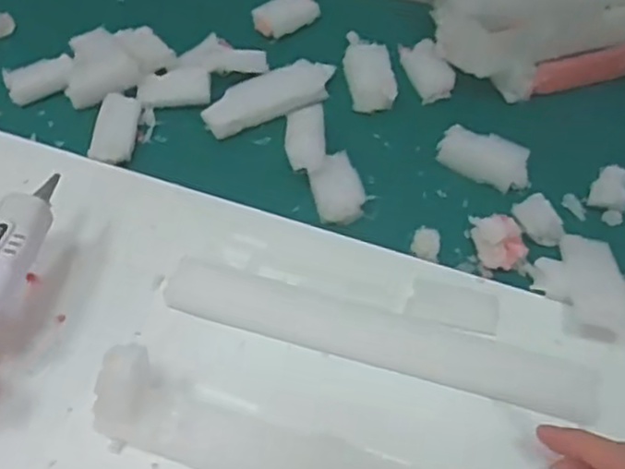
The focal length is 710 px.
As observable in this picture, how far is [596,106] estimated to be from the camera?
0.55 metres

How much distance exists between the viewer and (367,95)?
1.763 feet

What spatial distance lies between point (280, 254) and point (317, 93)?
15.6 centimetres

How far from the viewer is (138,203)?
473 mm

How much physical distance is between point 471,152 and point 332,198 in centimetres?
10.8

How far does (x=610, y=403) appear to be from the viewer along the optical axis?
1.311 ft

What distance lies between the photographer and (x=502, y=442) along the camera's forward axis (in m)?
0.38

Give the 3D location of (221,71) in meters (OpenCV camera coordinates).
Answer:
(-0.071, -0.126, 0.550)

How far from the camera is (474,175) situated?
1.649ft

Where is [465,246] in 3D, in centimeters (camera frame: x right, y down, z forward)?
(10.1, 0.8, 46.8)

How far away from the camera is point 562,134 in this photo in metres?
0.53

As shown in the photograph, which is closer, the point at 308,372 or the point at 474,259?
the point at 308,372

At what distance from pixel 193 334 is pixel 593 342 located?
9.21 inches

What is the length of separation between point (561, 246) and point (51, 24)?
45.0 cm

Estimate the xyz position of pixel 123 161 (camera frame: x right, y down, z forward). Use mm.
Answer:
(-136, -53, 509)

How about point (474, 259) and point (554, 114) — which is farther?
point (554, 114)

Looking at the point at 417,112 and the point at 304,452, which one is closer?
the point at 304,452

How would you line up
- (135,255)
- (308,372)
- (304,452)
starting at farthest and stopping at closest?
(135,255) > (308,372) > (304,452)

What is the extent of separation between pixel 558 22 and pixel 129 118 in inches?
12.64

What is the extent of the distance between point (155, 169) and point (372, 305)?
0.638 feet

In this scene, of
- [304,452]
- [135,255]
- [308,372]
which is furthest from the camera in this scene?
[135,255]

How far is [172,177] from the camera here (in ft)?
1.69

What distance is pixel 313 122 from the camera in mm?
503
